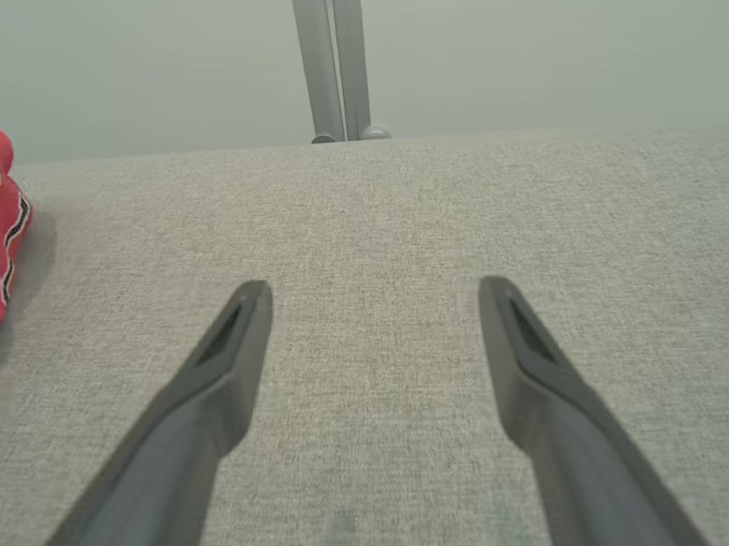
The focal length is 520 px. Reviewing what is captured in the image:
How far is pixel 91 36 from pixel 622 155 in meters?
0.592

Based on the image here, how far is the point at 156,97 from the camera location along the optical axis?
64.2 cm

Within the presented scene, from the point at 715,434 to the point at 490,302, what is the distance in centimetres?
12.1

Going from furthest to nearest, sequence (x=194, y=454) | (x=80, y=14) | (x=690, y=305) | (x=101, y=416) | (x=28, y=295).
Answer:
(x=80, y=14) → (x=28, y=295) → (x=690, y=305) → (x=101, y=416) → (x=194, y=454)

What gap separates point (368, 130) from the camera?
26.60 inches

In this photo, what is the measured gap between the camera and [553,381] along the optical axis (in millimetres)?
81

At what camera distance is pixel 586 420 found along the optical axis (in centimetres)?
7.5

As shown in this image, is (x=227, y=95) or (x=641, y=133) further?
(x=227, y=95)

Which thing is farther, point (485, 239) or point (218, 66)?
point (218, 66)

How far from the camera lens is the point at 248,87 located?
63.4 centimetres

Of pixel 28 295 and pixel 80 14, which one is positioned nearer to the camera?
pixel 28 295

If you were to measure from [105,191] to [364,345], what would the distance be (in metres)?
0.224

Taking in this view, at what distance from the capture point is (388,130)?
2.209 ft

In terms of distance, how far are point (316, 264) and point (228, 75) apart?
0.468 meters

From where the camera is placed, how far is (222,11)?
1.892ft

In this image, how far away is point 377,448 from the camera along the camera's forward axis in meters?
0.172

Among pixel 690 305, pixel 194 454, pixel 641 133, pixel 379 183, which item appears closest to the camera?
pixel 194 454

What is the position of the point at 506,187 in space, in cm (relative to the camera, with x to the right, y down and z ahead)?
(7.9, -4.8, 29.1)

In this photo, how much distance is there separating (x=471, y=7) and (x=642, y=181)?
1.233ft

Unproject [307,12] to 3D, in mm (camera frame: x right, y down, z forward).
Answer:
(-65, -297, 581)

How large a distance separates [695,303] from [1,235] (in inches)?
11.63

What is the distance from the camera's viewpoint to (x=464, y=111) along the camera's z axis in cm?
65.0

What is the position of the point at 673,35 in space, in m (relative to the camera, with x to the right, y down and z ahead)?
(0.346, -0.266, 0.575)
